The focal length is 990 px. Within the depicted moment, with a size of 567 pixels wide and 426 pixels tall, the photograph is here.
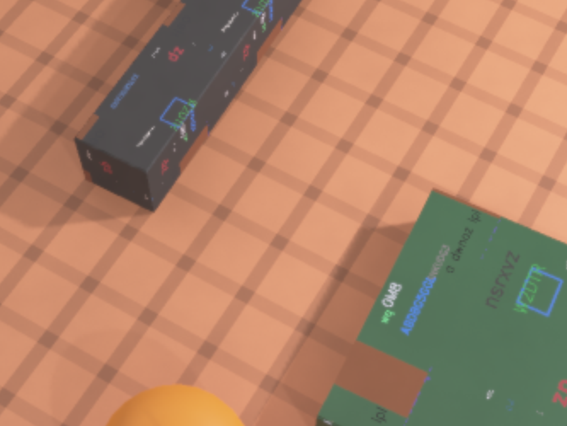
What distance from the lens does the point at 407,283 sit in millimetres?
470

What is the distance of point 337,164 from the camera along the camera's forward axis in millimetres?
537

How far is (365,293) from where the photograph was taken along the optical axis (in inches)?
19.58

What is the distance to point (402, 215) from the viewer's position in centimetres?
52.1

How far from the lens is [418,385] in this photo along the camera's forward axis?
44.3 cm
